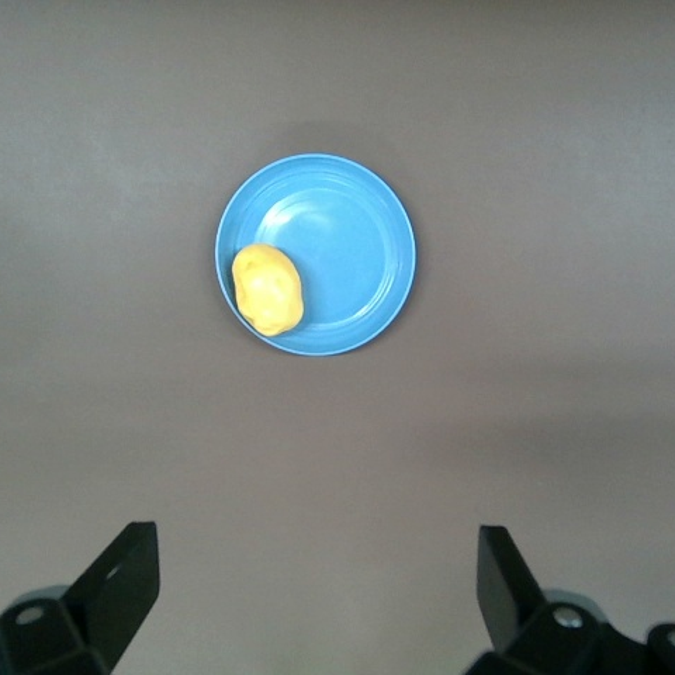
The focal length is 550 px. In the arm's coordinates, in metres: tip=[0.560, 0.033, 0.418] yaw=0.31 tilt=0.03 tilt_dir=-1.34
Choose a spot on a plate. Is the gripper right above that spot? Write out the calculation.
Plate: at (319, 207)
Where the gripper would land: (346, 339)
Offset right in the picture ≈ -0.024 m
Offset up in the picture ≈ 0.136 m
Picture right, in the arm's axes = (cos(yaw), sin(yaw)) = (cos(0.31), sin(0.31)) = (0.952, 0.305)
Picture up, in the arm's axes = (-sin(yaw), cos(yaw)) = (-0.305, 0.952)
Move = offset right × picture right + offset up × picture up = -0.024 × (0.952, 0.305) + 0.136 × (-0.305, 0.952) = (-0.064, 0.122) m
Goal = tip + move = (0.560, 0.033) + (-0.064, 0.122) = (0.496, 0.155) m
Distance to move = √((-0.064)² + 0.122²) = 0.138 m
Lined up (within 0.02 m)? 0.138 ≥ 0.02, so no
